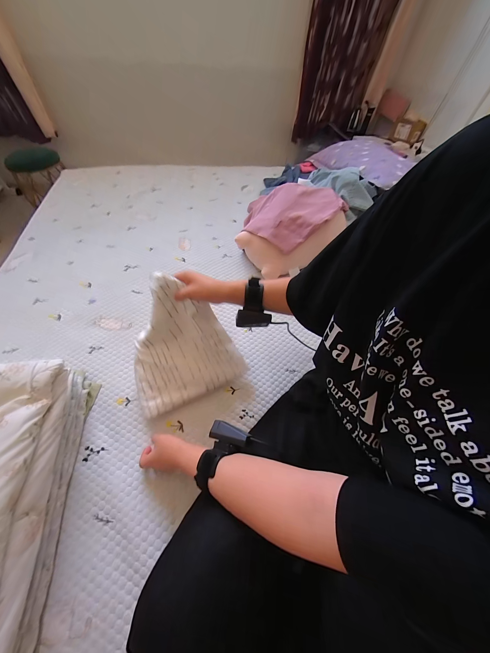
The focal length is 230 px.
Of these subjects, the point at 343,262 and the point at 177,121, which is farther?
the point at 177,121

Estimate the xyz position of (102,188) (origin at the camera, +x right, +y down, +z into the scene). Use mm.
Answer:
(-628, -611, 998)

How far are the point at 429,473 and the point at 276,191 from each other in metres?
0.786

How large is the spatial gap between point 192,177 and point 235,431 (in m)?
1.184

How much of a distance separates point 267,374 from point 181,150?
1814mm

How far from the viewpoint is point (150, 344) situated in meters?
0.510

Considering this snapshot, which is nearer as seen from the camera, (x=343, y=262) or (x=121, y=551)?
(x=343, y=262)

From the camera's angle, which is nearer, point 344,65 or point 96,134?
point 344,65

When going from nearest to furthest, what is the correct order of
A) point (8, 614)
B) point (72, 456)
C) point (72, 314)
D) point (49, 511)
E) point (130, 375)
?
point (8, 614), point (49, 511), point (72, 456), point (130, 375), point (72, 314)

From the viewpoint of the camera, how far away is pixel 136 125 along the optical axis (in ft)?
4.770

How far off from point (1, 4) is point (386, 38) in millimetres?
2133

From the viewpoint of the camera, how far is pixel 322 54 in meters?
1.160

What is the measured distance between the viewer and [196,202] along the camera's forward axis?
1.001 m

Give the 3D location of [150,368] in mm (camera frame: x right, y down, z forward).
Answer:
(-213, 95, 513)

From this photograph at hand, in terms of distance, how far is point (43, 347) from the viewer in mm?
594

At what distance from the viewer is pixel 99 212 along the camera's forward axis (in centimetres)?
92.1

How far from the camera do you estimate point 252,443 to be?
37.0 cm

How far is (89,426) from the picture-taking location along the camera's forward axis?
49.8 cm

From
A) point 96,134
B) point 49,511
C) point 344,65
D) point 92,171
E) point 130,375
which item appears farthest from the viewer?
point 96,134

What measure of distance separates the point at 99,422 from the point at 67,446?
7.1 cm

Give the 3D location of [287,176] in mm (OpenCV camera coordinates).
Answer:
(204, -725, 1092)

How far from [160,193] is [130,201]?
0.427 feet

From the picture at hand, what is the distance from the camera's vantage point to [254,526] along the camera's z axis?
278 millimetres
